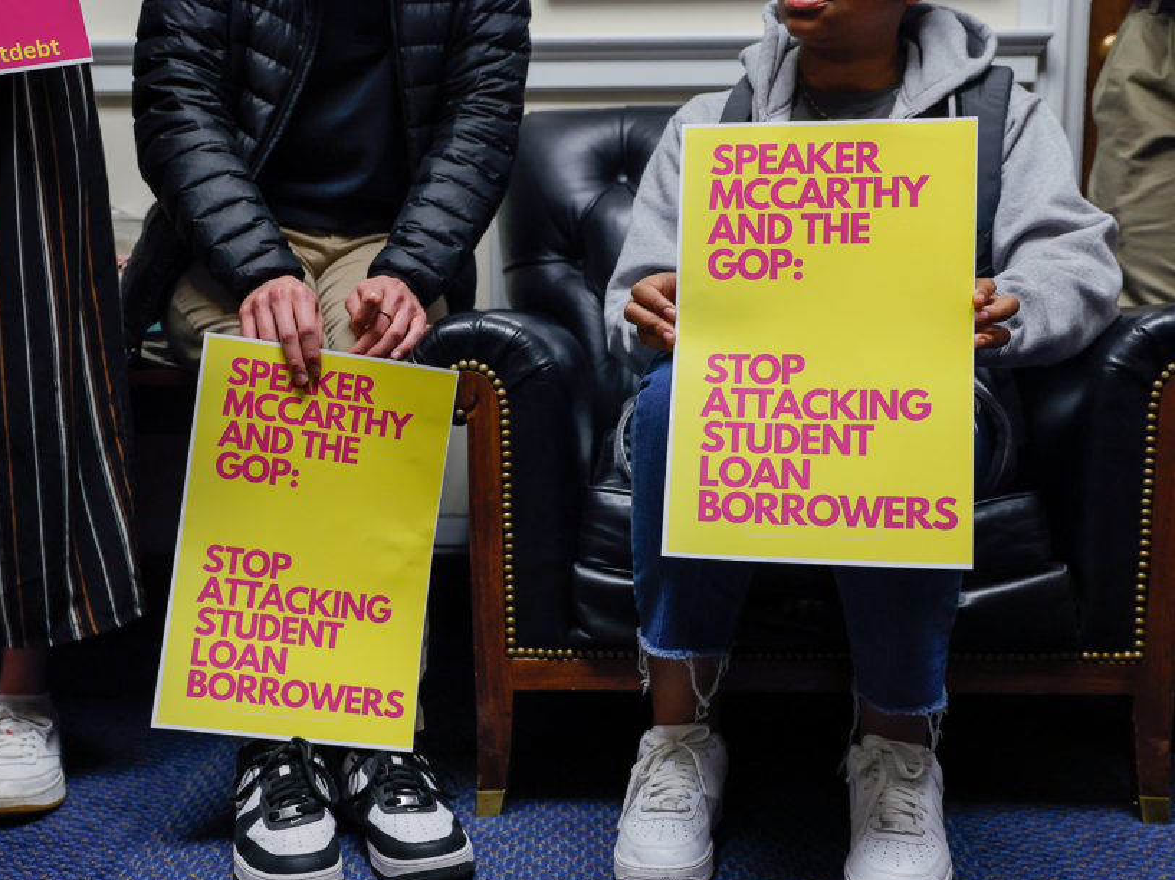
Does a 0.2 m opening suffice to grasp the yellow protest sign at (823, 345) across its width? no
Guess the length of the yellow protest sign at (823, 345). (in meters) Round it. 0.4 m
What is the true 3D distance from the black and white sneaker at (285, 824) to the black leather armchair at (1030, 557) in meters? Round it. 0.8 m
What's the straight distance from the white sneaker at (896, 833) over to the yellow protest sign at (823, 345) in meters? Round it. 0.5 m
